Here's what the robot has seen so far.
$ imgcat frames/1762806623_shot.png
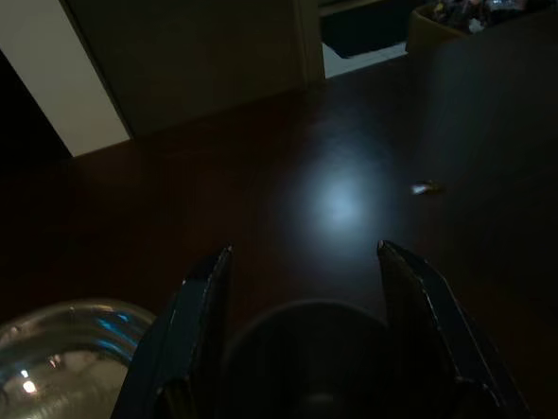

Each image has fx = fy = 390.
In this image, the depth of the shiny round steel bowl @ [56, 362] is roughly 22 centimetres.
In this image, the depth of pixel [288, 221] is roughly 34 centimetres.
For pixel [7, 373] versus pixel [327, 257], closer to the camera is pixel [7, 373].
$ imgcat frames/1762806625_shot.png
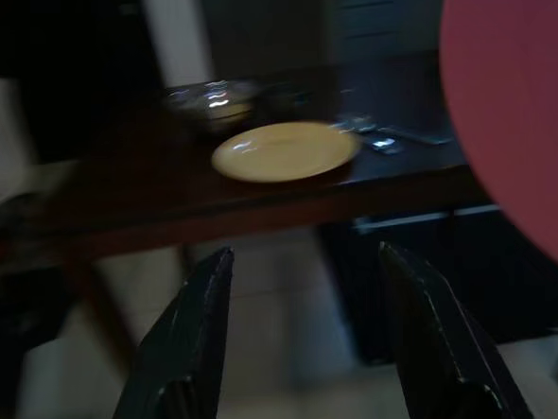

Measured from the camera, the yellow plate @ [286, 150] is 59 centimetres away.
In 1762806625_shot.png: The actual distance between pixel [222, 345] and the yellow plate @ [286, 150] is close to 51 centimetres.
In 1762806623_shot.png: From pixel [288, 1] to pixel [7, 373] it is 95 centimetres.
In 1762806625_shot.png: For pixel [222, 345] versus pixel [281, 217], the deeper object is pixel [281, 217].
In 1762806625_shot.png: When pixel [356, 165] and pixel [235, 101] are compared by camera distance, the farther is pixel [235, 101].
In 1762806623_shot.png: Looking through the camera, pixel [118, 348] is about 22 centimetres away.
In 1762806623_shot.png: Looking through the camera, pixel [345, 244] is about 31 centimetres away.
